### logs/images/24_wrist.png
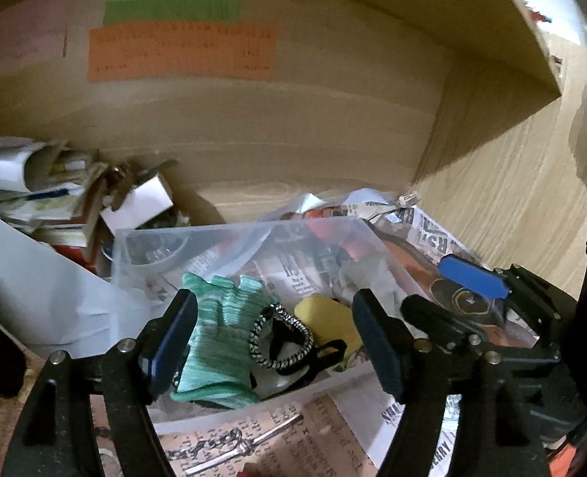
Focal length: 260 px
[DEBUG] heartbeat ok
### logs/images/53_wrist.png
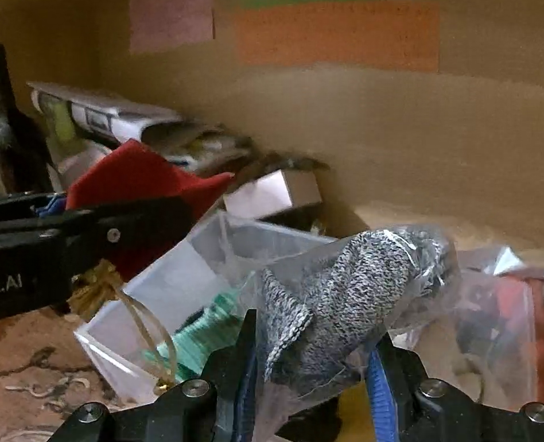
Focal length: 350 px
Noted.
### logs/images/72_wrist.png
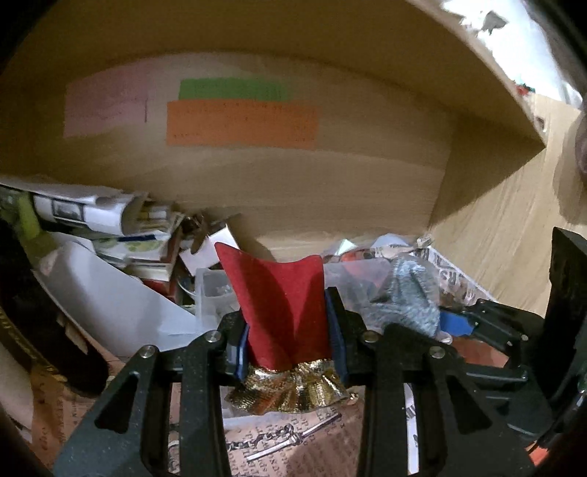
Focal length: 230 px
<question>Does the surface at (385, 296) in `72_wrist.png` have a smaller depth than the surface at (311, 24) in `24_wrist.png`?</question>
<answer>yes</answer>
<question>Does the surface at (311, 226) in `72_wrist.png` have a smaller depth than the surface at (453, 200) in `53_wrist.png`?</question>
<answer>no</answer>
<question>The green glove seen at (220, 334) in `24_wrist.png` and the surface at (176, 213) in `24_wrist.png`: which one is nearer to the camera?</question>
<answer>green glove seen at (220, 334) in `24_wrist.png`</answer>
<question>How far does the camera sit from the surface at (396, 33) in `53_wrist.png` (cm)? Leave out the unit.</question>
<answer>26.7</answer>
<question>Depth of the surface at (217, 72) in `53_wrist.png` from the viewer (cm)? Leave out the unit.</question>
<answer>37.9</answer>
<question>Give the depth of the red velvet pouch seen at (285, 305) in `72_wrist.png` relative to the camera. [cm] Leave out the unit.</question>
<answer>11.5</answer>
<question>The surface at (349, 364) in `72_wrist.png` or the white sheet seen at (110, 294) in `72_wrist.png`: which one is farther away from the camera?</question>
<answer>white sheet seen at (110, 294) in `72_wrist.png`</answer>
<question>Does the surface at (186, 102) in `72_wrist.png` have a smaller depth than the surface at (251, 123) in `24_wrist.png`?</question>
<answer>yes</answer>
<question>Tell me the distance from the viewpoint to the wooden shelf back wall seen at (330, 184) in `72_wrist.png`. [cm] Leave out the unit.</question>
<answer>35.2</answer>
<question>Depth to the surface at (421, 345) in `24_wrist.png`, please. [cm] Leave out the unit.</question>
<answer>7.5</answer>
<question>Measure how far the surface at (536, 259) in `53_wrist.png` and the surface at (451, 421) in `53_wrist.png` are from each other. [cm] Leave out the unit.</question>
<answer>31.7</answer>
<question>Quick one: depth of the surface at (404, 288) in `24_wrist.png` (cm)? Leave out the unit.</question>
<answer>24.2</answer>
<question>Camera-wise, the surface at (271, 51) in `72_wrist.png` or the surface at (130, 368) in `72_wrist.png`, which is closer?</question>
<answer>surface at (130, 368) in `72_wrist.png`</answer>
